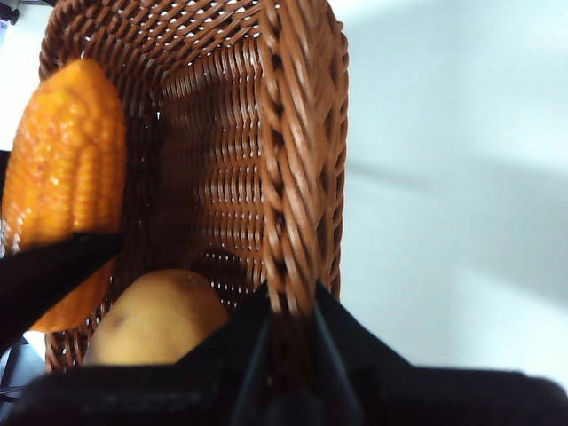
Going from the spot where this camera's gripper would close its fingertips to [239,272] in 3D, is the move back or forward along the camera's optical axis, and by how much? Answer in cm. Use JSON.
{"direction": "forward", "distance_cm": 7.4}

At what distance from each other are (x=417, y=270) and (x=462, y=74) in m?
0.133

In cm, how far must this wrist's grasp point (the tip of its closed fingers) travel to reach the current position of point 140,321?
7.0

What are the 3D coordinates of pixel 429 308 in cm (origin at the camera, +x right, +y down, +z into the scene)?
(8.9, 6.2, 25.8)

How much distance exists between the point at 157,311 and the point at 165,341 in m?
0.013

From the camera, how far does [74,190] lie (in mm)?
162

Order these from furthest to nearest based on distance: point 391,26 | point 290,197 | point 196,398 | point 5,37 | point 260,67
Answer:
point 5,37 → point 391,26 → point 260,67 → point 290,197 → point 196,398

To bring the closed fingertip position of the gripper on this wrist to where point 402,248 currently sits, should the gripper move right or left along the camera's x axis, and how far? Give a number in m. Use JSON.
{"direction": "right", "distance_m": 0.075}

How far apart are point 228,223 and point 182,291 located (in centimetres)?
4.6

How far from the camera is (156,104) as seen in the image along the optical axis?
0.246 meters

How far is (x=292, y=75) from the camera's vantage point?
4.20 inches

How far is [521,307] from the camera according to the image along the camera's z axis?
22.9 centimetres

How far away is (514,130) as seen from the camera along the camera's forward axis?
0.799 feet

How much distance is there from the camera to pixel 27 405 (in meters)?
0.054

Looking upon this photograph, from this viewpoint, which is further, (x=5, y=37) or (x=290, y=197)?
(x=5, y=37)

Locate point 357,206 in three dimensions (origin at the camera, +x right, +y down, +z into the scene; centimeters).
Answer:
(4.9, -0.4, 29.8)

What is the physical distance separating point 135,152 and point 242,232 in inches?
3.72

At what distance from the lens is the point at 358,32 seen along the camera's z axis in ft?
1.047

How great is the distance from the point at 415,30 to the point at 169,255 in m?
0.231

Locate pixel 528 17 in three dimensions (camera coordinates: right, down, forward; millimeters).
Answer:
(147, -121, 248)

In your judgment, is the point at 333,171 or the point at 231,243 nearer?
the point at 333,171

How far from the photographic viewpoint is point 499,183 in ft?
0.802

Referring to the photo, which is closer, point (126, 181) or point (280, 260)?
point (280, 260)

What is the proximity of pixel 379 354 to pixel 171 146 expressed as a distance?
0.191 m

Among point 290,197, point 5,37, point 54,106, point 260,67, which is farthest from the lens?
point 5,37

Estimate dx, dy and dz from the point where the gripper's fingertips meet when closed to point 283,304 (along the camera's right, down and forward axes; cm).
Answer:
(-0.3, -0.5, -1.6)

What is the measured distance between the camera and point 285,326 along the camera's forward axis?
0.349 ft
